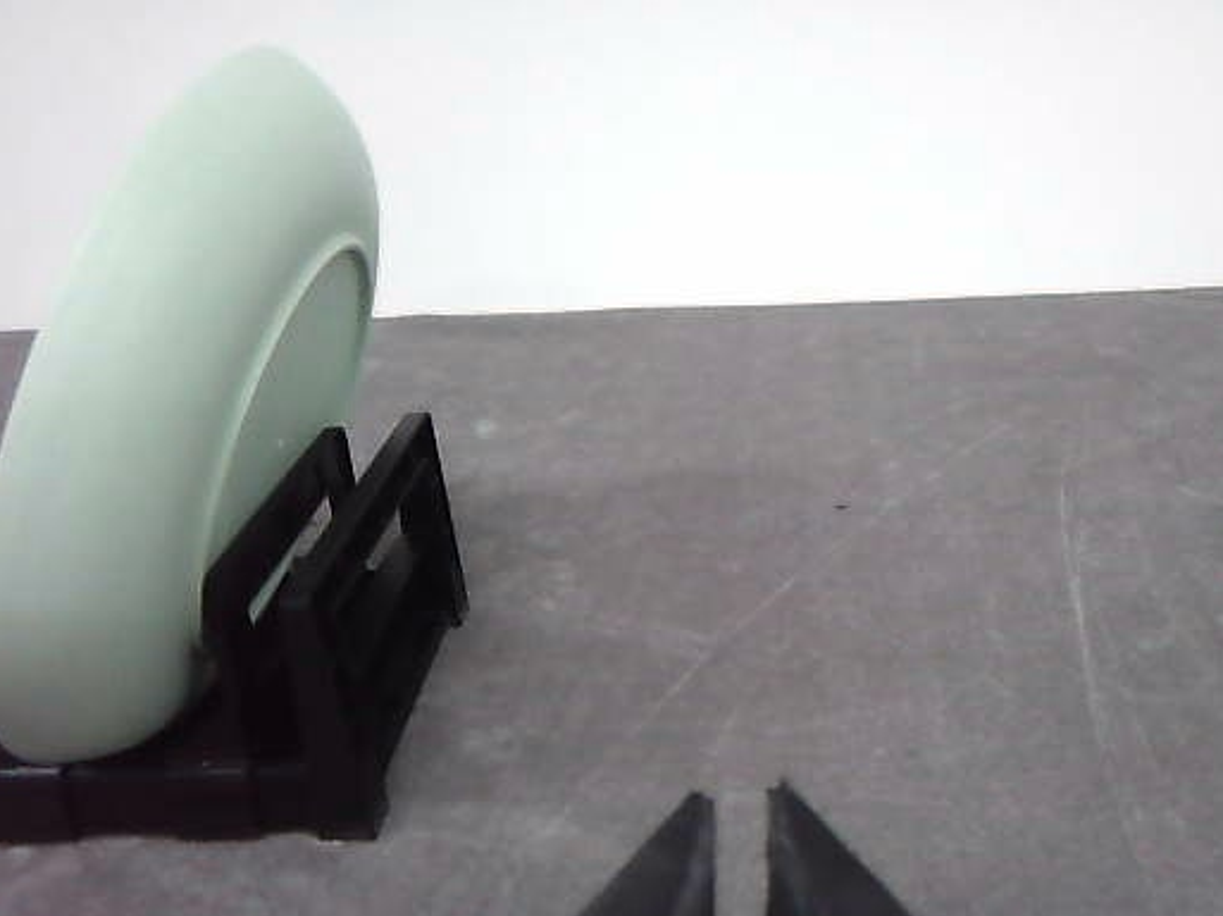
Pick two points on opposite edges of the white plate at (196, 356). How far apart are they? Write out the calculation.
Actual size ≈ 17.4 cm
Edge pixels: (6, 747), (331, 96)
Size in pixels = √((331 - 6)² + (747 - 96)²) = 728 px
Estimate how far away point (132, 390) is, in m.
0.22
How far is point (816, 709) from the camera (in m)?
0.34
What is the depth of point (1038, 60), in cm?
63.5
